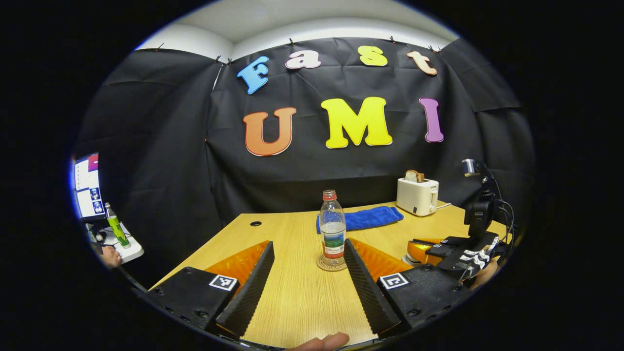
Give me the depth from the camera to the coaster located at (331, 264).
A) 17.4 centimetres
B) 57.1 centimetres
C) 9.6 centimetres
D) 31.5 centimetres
D
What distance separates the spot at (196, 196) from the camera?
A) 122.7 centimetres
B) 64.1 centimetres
B
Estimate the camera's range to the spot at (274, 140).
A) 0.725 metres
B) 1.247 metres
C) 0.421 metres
A
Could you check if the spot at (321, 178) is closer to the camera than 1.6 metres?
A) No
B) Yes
B
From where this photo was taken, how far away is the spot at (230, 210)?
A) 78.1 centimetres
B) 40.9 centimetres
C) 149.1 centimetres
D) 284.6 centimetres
A
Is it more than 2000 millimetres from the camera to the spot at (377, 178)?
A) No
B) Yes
A
